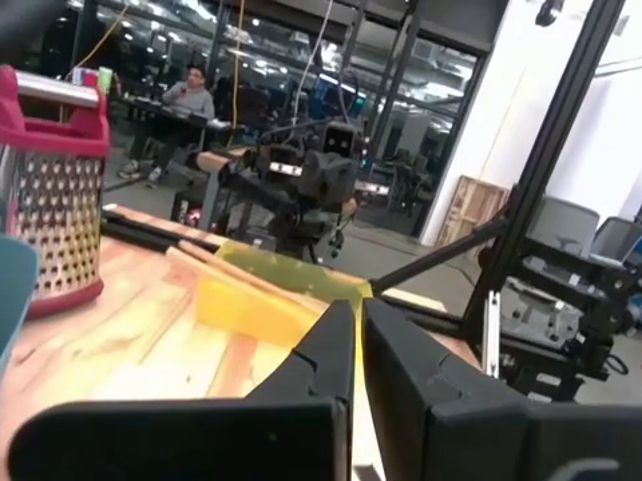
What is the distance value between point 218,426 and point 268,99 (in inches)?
193.22

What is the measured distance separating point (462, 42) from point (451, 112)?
2.451 feet

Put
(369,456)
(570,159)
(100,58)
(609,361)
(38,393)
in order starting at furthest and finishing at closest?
(100,58) → (570,159) → (609,361) → (369,456) → (38,393)

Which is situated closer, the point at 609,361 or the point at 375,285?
the point at 375,285

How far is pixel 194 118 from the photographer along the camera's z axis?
14.135 feet

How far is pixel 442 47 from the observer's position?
15.774 ft

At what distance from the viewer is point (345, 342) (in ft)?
0.26

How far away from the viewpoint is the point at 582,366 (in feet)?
2.64

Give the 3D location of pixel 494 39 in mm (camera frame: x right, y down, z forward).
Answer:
(1881, -2185, 4689)

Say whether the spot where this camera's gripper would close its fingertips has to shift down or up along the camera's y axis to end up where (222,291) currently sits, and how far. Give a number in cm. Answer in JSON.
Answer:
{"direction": "down", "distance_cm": 4.7}

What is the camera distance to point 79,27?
173.90 inches

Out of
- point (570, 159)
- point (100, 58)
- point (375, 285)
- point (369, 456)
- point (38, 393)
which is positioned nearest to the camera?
point (38, 393)

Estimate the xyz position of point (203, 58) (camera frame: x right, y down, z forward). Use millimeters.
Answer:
(-1216, -1898, 4512)

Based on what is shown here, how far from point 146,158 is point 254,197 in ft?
13.65

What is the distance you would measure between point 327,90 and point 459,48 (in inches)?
80.70

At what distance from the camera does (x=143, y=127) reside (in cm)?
443.9

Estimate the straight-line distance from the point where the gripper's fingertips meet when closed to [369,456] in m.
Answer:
0.38

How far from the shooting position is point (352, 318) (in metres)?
0.09

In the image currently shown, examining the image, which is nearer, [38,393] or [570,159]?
[38,393]

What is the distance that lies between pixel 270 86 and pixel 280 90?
10.8 cm

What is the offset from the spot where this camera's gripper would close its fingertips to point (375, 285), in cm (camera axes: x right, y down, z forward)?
(8.9, 6.2, 68.3)

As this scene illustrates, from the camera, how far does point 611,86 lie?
12.122 ft

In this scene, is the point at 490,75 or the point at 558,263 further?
the point at 490,75

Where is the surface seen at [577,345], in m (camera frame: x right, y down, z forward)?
(0.498, 0.204, 0.833)

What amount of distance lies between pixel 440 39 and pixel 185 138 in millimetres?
2966

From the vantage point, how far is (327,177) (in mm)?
601

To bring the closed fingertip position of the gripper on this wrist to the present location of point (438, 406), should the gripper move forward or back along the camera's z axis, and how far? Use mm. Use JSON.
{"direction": "back", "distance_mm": 51}
